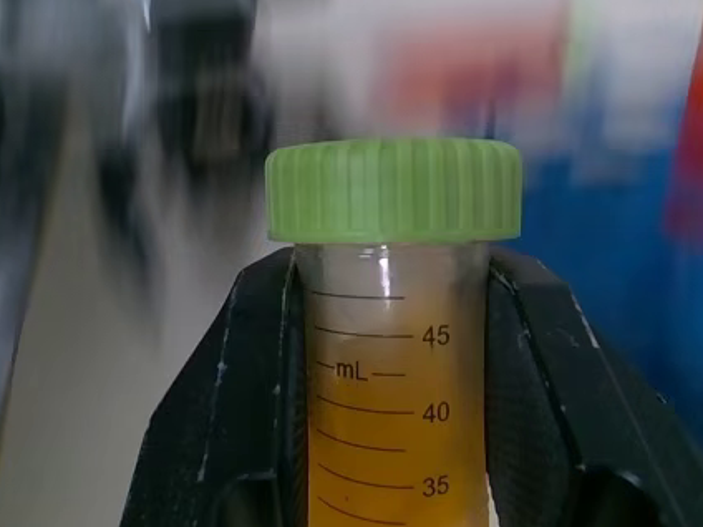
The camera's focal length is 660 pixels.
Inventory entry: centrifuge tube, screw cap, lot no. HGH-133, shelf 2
What's the range from the camera to the point at (508, 433)? Give it in cm. Leave out the unit.
Answer: 7.8
How far back from the lens is the green-capped yellow tube at (393, 377)? Give it in cm. Leave out the unit.
Answer: 8.1
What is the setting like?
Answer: It is a blurry, cluttered background with a pale surface on the left and a blue area on the right.
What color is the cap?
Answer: Light green
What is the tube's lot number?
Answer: HGH-133
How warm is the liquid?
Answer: Can't tell from the photo
Judging from the image, how far is the point at (216, 373) from the green-capped yellow tube at (393, 377)? Give it in cm. Leave out the unit.
Answer: 2.4
